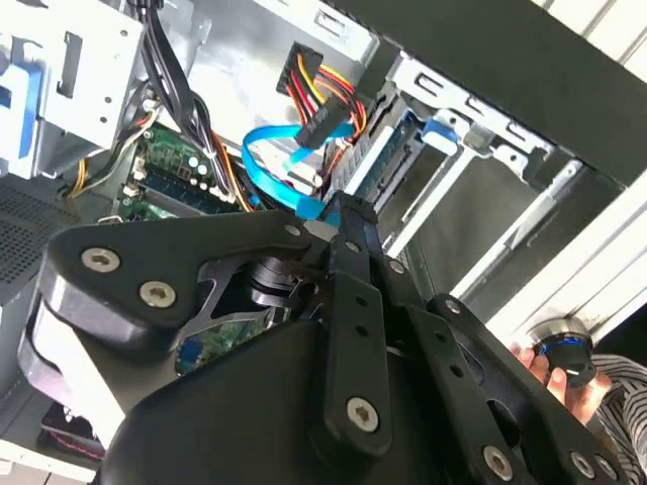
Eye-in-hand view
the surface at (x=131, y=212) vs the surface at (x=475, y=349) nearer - The surface at (x=475, y=349).
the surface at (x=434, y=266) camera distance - 30.5 cm.
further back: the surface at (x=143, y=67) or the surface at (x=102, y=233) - The surface at (x=143, y=67).
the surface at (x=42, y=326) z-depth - 6.9 cm.
